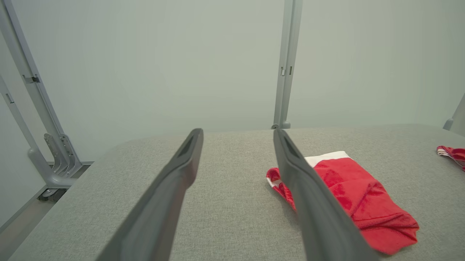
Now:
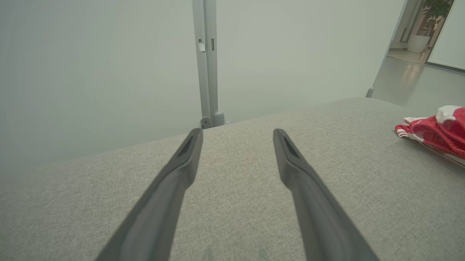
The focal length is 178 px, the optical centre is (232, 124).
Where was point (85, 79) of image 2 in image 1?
[206, 89]
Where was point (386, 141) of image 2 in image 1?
[423, 155]
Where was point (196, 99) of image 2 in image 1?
[271, 109]
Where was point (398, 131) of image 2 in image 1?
[438, 150]
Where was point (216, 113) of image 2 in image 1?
[284, 122]
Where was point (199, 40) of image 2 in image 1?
[281, 68]
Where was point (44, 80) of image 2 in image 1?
[184, 87]
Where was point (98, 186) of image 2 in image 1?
[227, 144]
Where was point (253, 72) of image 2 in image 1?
[321, 93]
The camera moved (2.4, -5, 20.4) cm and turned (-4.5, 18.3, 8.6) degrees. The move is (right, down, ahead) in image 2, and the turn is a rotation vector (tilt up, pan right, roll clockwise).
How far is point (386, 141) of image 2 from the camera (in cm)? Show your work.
Match in image 1: (423, 155)
Lens distortion: too large to triangulate
Depth by eye ~ 31.5 cm
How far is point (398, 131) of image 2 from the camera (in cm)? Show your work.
Match in image 1: (438, 150)
Lens distortion: too large to triangulate
Depth by eye ~ 33.6 cm
